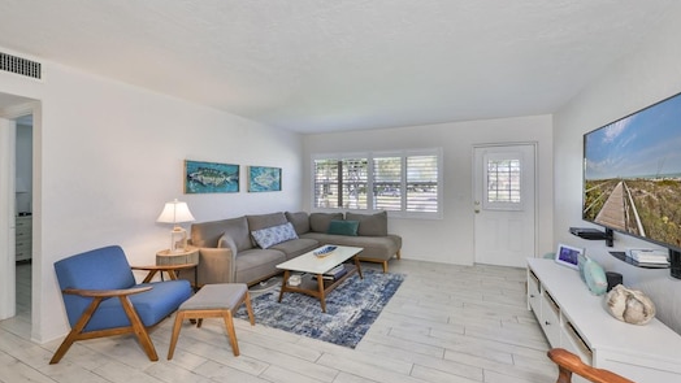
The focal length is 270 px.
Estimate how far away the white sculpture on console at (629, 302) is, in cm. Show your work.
Edges: (604, 297), (655, 314)
True span ≈ 30.3 cm
Span in the image = √((655 - 604)² + (314 - 297)²) = 54 px
Distance = focal length × true span / span in the image = 270 × 30.3 / 54 = 151.5 cm
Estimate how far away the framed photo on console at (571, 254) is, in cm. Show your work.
Edges: (557, 246), (584, 254)
True span ≈ 26.9 cm
Span in the image = √((584 - 557)² + (254 - 246)²) = 28 px
Distance = focal length × true span / span in the image = 270 × 26.9 / 28 = 259.4 cm
